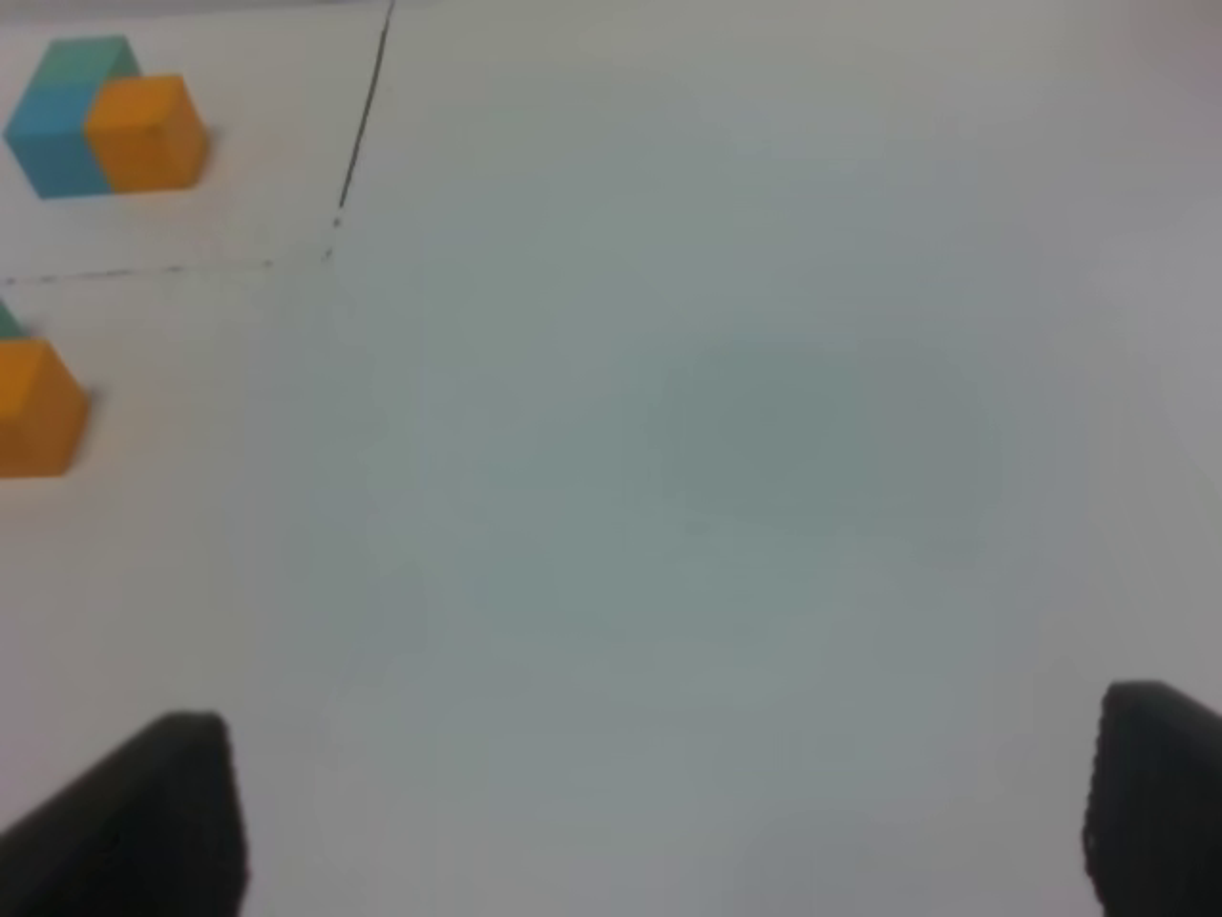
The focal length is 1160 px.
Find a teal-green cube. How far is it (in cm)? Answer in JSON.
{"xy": [73, 62], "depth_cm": 56.2}
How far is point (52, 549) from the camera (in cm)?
42.6
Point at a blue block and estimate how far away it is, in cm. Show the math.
Location: (44, 132)
Endpoints: (48, 86), (60, 195)
Apparent size = sqrt((60 - 48)**2 + (195 - 86)**2) = 110 px
Physical size ~ 5.0 cm
Depth = focal length * physical size / apparent size = 1160 * 5.0 / 110 = 52.7 cm
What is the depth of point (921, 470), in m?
0.43
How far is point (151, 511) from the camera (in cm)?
43.5
